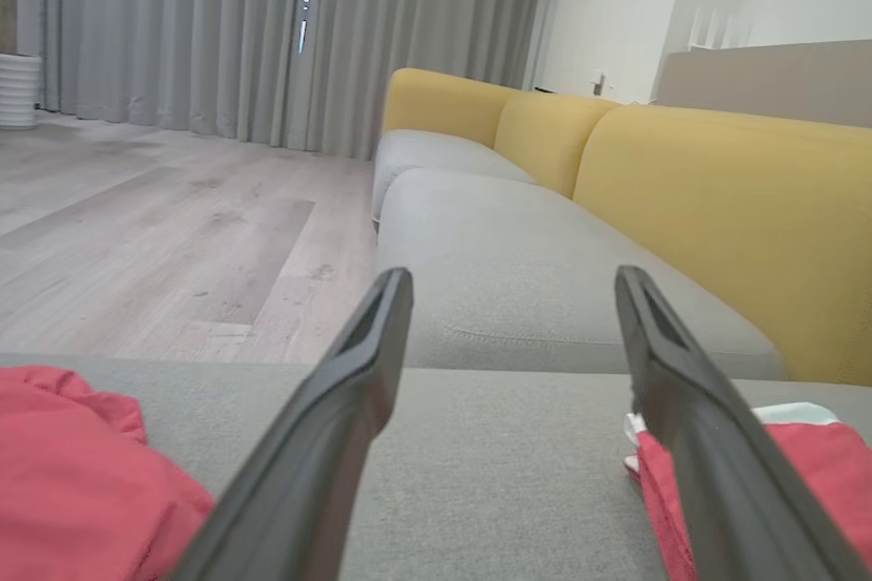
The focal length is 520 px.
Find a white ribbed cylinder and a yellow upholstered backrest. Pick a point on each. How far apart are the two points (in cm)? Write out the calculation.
White ribbed cylinder: pixel (17, 70), depth ≈ 231.3 cm
Yellow upholstered backrest: pixel (852, 231), depth ≈ 73.6 cm
Offset across the image ≈ 292.6 cm
Depth offset = 231.3 - 73.6 = 157.7 cm
Total distance = √(offset across the image² + depth offset²) = √(292.6² + 157.7²) = 332.4 cm
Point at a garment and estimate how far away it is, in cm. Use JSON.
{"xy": [12, 496], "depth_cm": 18.4}
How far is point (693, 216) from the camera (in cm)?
108.6
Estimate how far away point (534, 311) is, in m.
0.67
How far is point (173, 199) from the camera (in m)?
1.90
